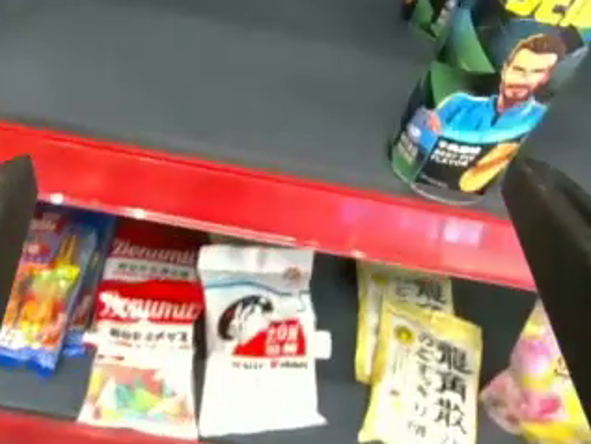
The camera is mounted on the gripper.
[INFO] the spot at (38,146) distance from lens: 323 mm
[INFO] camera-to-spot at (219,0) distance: 454 mm
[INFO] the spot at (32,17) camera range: 385 mm
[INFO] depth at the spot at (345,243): 360 mm
